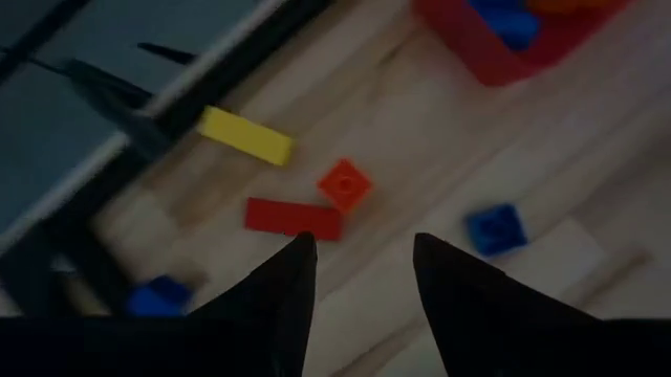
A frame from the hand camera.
### How far does the camera sit from the red bar near <294, 218> (cm)? Round it.
26 centimetres

### How far does the camera sit from the yellow bar near <246, 136> (cm)? Round it.
27 centimetres

### How far does the camera sit from the spot at <235, 31> (cm)? Round it.
27 centimetres

### How far does the camera sit from the spot at <389, 289> (cm)? Round it.
27 centimetres

### How far does the camera sit from the orange brick near <346, 183> (cm)? Round it.
25 centimetres

### How far does the camera sit from the spot at <629, 271> (cm)? Round it.
26 centimetres

### depth from camera for the spot at <69, 133>
[cm] Round it.
29 centimetres

